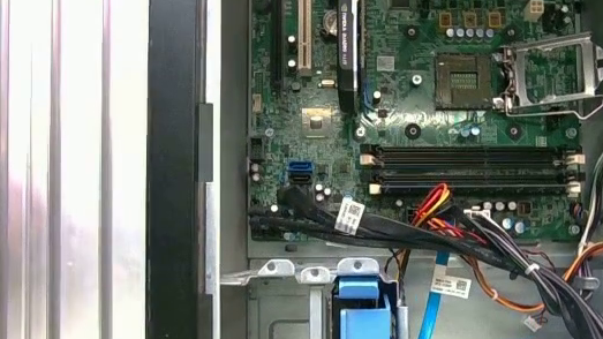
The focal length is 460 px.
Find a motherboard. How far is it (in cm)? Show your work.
Position in the image: (397, 77)
Endpoints: (250, 91), (558, 95)
Size in pixels = √((558 - 250)² + (95 - 91)²) = 308 px
Physical size ≈ 22.3 cm
Depth = focal length × physical size / size in pixels = 460 × 22.3 / 308 = 33.3 cm
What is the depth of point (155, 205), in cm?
17.6
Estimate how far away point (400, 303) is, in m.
0.209
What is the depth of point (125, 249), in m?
0.349
